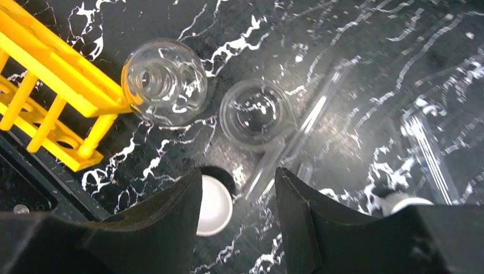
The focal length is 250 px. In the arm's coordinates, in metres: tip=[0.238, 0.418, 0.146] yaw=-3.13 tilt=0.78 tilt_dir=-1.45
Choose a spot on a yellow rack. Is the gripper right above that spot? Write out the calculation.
Yellow rack: pixel (86, 89)
Where the gripper would land: (245, 144)
Offset right in the picture ≈ -0.136 m
Offset up in the picture ≈ 0.056 m
Picture right, in the arm's axes = (cos(yaw), sin(yaw)) = (cos(-3.13), sin(-3.13)) = (-1.000, -0.012)
Picture up, in the arm's axes = (-sin(yaw), cos(yaw)) = (0.012, -1.000)
Move = offset right × picture right + offset up × picture up = -0.136 × (-1.000, -0.012) + 0.056 × (0.012, -1.000) = (0.137, -0.054) m
Goal = tip + move = (0.238, 0.418) + (0.137, -0.054) = (0.375, 0.364) m
Length of the move = √(0.137² + (-0.054)²) = 0.147 m
Lined up (within 0.02 m)? 0.147 ≥ 0.02, so no
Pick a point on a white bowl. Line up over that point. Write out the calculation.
White bowl: pixel (216, 208)
Where the gripper would land: (245, 144)
Offset right in the picture ≈ -0.030 m
Offset up in the picture ≈ -0.066 m
Picture right, in the arm's axes = (cos(yaw), sin(yaw)) = (cos(-3.13), sin(-3.13)) = (-1.000, -0.012)
Picture up, in the arm's axes = (-sin(yaw), cos(yaw)) = (0.012, -1.000)
Move = offset right × picture right + offset up × picture up = -0.030 × (-1.000, -0.012) + (-0.066) × (0.012, -1.000) = (0.029, 0.066) m
Goal = tip + move = (0.238, 0.418) + (0.029, 0.066) = (0.267, 0.484) m
Length of the move = √(0.029² + 0.066²) = 0.072 m
Lined up to begin with (within 0.02 m)? 0.072 ≥ 0.02, so no
